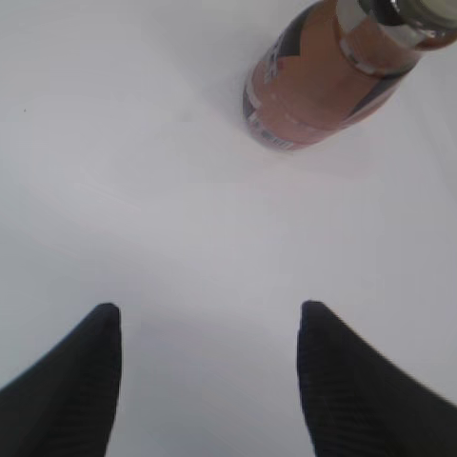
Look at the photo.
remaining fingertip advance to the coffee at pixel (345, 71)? roughly 3in
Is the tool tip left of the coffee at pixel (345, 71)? yes
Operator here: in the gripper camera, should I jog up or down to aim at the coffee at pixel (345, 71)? up
